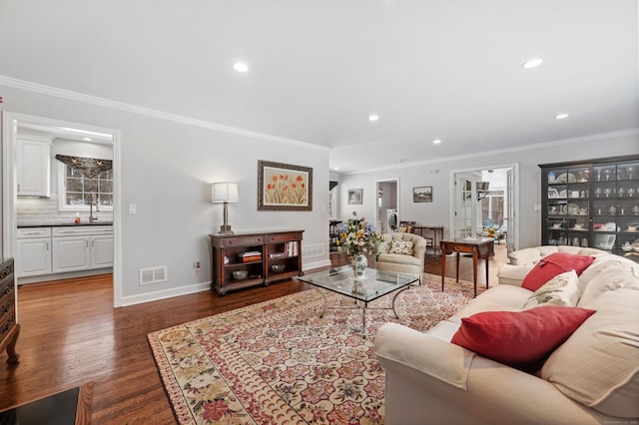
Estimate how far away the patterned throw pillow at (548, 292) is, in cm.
153.0
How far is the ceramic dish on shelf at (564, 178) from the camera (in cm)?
453.5
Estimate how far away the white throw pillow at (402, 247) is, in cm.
421.5
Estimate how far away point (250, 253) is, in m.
4.008
